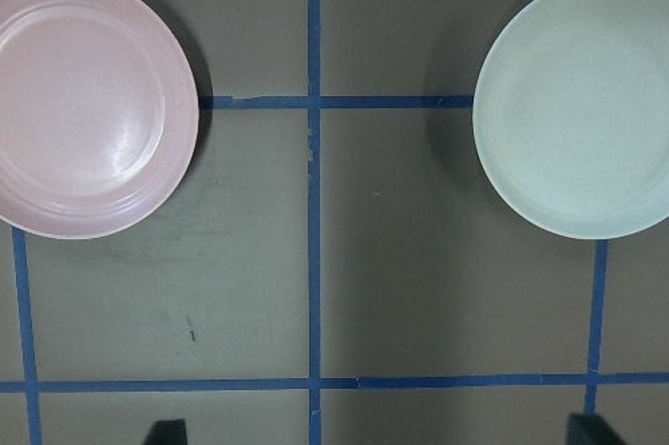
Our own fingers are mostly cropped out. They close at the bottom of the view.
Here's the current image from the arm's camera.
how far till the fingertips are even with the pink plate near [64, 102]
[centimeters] Still 34.0 cm.
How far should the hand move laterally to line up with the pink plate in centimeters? Probably 21.9 cm left.
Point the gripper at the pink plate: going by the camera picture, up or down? Shift up, then it points at the pink plate.
